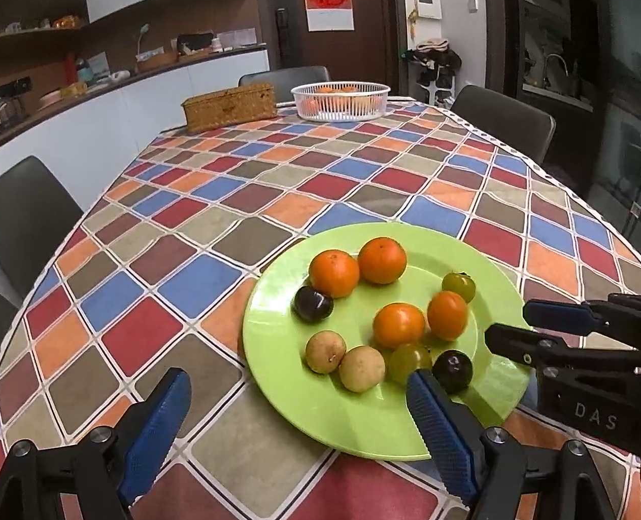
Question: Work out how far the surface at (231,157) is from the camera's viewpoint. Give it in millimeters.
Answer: About 557 millimeters.

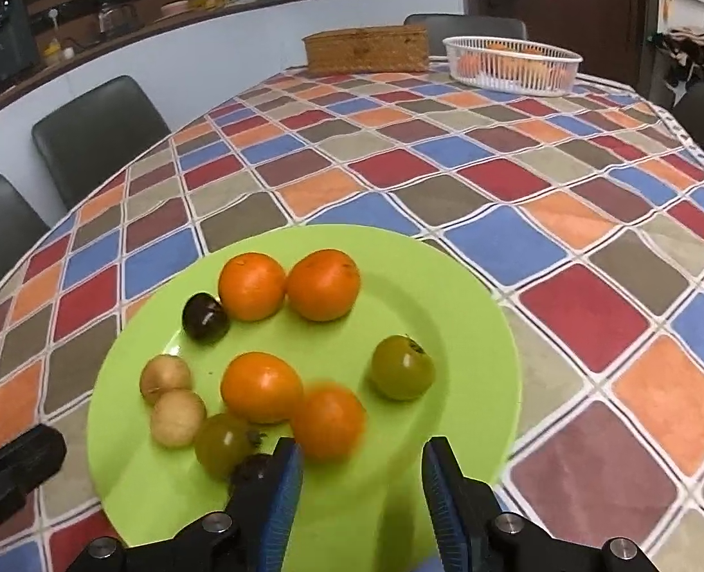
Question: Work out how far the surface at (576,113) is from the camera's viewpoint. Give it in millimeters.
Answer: About 499 millimeters.

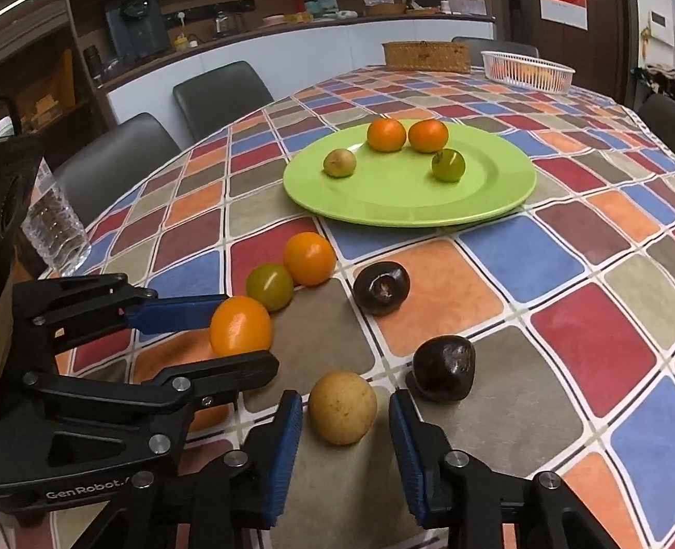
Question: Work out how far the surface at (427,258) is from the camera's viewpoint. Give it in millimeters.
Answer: About 192 millimeters.

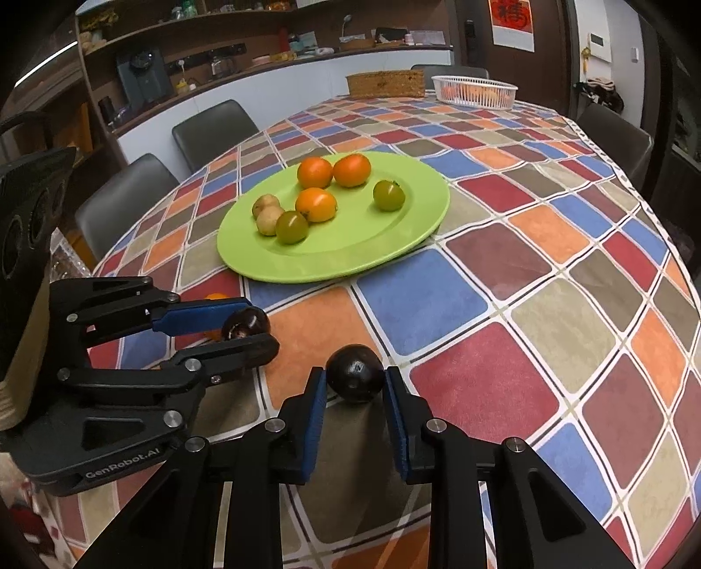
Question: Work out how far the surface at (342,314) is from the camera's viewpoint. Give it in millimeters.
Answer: About 172 millimeters.

